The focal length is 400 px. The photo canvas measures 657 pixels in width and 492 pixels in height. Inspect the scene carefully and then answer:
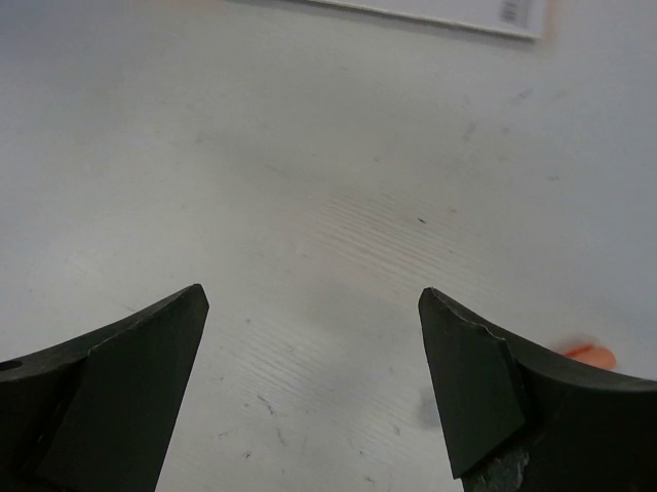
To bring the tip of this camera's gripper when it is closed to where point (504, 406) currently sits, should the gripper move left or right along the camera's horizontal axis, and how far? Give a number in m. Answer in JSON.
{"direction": "right", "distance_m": 0.041}

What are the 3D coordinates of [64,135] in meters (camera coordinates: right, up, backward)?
(-0.194, 0.086, -0.292)

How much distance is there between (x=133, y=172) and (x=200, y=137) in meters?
0.054

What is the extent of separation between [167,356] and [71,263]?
8.68 inches

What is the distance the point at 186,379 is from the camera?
0.132m

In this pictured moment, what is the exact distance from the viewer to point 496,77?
0.271 metres

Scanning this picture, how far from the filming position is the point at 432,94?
273mm

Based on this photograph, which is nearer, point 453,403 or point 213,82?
point 453,403

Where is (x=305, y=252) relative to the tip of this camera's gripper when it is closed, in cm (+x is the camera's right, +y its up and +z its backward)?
(-1.0, 1.6, -12.4)

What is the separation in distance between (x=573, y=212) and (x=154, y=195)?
0.286m

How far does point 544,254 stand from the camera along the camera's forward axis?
26.2 centimetres

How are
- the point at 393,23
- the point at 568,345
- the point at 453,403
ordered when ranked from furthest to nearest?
1. the point at 393,23
2. the point at 568,345
3. the point at 453,403

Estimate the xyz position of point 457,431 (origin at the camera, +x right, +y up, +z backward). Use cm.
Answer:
(3.5, -4.9, -10.8)

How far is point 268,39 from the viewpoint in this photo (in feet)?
0.932

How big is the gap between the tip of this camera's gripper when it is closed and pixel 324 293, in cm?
12.2

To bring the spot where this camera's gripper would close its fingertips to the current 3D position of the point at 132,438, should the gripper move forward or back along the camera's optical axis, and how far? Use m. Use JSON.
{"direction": "back", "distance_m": 0.053}

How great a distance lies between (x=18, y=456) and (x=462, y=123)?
0.277m

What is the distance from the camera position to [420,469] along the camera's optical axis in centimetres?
26.0

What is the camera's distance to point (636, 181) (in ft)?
0.855

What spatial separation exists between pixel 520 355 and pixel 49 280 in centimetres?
31.4

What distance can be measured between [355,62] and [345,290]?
6.25 inches

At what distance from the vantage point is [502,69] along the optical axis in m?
0.271

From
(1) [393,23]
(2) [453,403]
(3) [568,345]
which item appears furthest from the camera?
(1) [393,23]

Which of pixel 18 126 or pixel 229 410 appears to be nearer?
pixel 229 410

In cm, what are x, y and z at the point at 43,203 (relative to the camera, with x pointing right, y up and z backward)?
(-20.8, 3.6, -29.0)

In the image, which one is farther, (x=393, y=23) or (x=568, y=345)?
(x=393, y=23)

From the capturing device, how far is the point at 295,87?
28.1 centimetres
